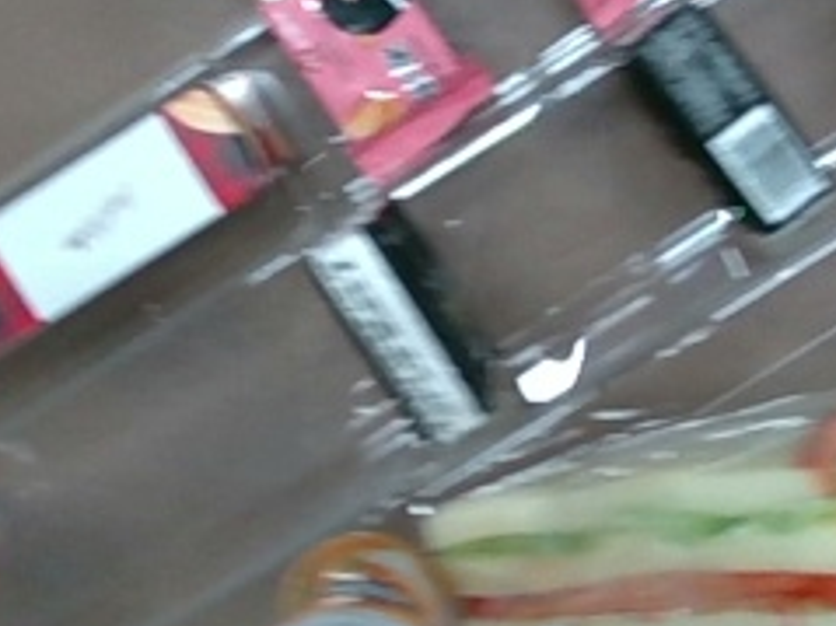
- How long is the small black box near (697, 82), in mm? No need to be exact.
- 71mm or so.
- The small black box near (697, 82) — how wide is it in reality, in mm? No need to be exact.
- About 28mm, judging by the image.
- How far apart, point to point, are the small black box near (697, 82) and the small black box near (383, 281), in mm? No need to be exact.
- It's about 113mm.
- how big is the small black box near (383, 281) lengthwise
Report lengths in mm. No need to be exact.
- Approximately 74mm.
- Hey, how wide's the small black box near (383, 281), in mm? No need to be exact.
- Around 33mm, I'd say.
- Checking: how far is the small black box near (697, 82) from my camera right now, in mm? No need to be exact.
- The camera is 404mm from the small black box near (697, 82).
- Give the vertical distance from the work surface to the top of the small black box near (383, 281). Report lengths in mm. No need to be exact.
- It reaches 143mm.
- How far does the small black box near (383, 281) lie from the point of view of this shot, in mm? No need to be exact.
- Around 419mm.
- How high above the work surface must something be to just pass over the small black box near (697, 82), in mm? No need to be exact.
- Its top is 144mm up.
